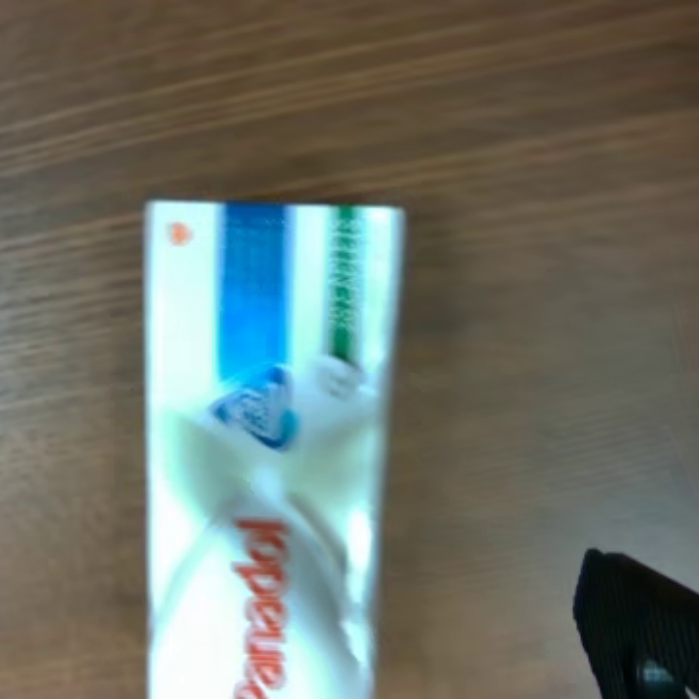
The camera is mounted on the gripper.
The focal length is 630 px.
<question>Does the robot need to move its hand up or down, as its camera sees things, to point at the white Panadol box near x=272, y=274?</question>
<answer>up</answer>
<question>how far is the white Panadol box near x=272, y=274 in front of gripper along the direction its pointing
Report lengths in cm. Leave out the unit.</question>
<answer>5.0</answer>
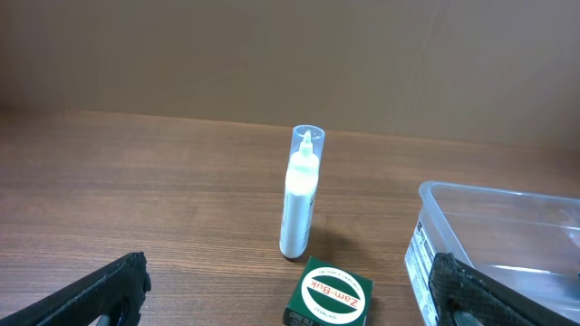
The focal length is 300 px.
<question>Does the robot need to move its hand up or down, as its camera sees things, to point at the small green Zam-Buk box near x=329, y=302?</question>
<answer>down</answer>
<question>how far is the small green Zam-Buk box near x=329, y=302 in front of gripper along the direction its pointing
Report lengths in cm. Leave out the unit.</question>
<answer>10.2</answer>
